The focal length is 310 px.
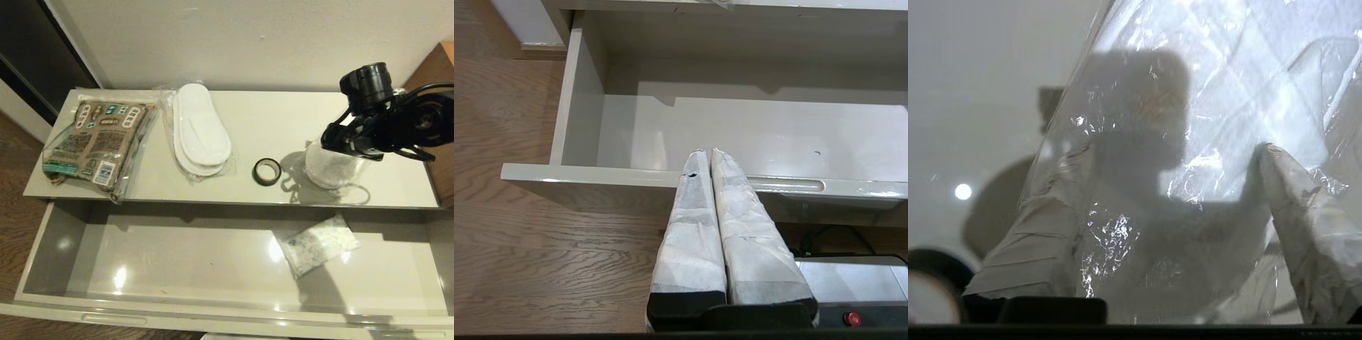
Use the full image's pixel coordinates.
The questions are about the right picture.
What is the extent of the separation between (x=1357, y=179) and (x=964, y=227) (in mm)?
485

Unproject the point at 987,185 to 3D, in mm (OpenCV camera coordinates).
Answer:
(-177, 18, 380)

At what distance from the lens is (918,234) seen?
15.88 inches

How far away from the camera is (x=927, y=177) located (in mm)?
382

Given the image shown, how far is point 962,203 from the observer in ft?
1.27

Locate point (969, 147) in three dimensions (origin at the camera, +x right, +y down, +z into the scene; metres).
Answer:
(-0.193, -0.026, 0.369)

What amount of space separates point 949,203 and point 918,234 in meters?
0.06

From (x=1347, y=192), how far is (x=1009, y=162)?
40.6 centimetres

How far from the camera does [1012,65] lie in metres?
0.33

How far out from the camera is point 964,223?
0.40 metres

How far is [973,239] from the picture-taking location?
40.0 centimetres

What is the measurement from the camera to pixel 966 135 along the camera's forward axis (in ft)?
1.19

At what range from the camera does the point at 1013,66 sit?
328 millimetres

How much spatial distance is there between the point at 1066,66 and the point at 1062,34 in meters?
0.03
